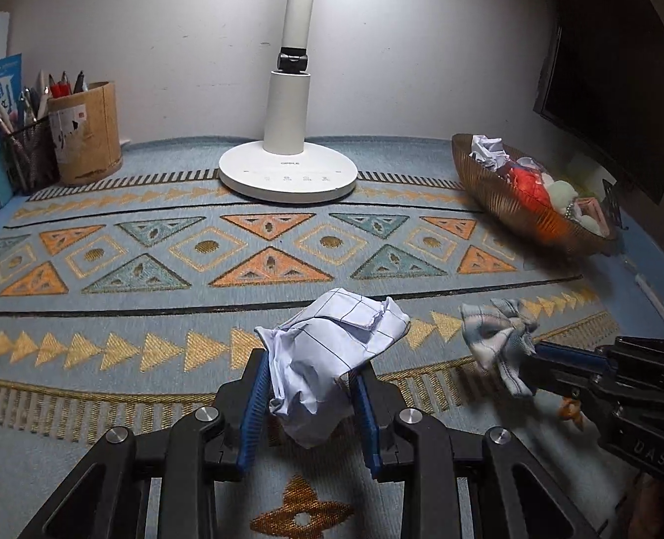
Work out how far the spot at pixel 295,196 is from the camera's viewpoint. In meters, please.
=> It's 0.276 meters away.
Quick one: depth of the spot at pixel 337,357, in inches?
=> The depth is 4.0 inches.
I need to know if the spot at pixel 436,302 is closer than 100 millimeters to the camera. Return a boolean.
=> false
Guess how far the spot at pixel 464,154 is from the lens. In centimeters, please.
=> The spot at pixel 464,154 sits about 30.2 centimeters away.
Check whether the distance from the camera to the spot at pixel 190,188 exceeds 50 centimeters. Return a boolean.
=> false
